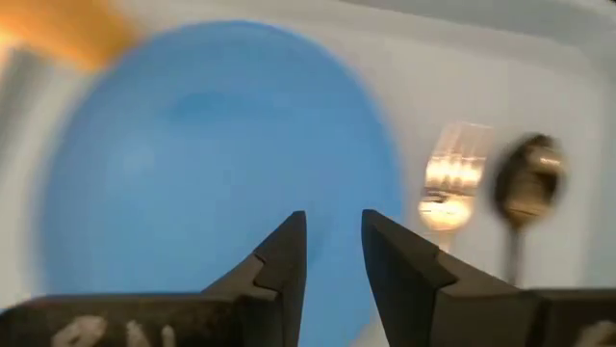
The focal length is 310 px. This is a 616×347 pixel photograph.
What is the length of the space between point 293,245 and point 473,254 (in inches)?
5.67

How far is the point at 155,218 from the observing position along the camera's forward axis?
0.207m

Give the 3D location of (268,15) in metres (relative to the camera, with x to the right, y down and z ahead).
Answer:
(-0.028, -0.112, 0.222)

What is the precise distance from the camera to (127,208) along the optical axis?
21.2 centimetres

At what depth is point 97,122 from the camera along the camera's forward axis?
0.229 m

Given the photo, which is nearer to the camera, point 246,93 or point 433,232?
point 433,232

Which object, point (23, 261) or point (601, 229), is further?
point (23, 261)

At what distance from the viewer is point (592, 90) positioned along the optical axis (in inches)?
7.05

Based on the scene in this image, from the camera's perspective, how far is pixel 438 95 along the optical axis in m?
0.191

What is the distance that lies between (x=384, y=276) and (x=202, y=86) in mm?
189

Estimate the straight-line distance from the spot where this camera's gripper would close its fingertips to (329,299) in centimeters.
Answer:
8.8

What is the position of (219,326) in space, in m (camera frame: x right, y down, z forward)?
(-0.009, 0.017, 0.034)

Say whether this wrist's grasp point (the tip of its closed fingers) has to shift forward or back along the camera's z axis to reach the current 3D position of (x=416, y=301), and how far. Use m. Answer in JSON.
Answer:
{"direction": "back", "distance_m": 0.042}

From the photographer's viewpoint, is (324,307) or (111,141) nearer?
(324,307)

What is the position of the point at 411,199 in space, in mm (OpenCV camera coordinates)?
(62, 16, 185)

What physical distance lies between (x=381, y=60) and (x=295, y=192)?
0.334ft

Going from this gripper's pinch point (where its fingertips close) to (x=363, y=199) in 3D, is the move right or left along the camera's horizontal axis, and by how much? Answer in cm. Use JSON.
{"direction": "right", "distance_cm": 2.3}

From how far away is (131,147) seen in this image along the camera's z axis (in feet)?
0.723

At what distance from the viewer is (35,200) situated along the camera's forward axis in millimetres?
224

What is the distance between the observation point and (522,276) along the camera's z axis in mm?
172

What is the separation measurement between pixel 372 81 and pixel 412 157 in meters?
0.055

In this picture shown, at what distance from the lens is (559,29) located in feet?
0.596

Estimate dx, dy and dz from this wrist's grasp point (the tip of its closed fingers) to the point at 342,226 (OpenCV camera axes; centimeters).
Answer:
(1.1, 1.4, 7.7)

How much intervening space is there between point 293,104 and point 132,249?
14.3cm
